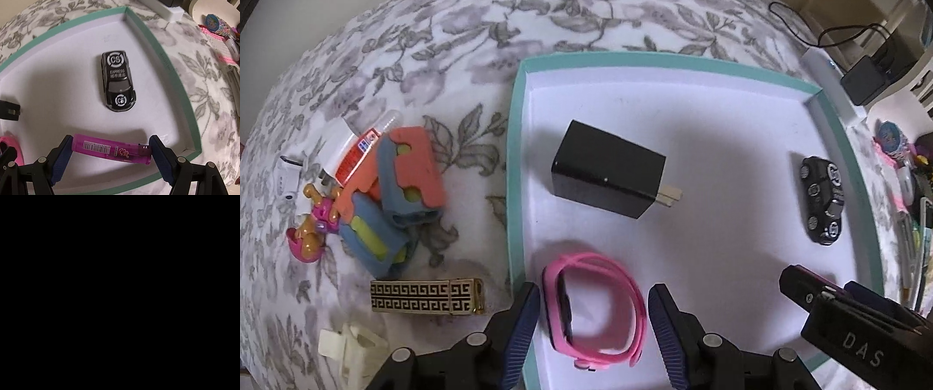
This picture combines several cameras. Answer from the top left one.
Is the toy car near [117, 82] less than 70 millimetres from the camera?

No.

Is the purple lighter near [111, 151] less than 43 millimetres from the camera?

No.

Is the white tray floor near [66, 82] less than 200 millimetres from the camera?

Yes.

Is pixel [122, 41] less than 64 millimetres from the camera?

No.

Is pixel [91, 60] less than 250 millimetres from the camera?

Yes.

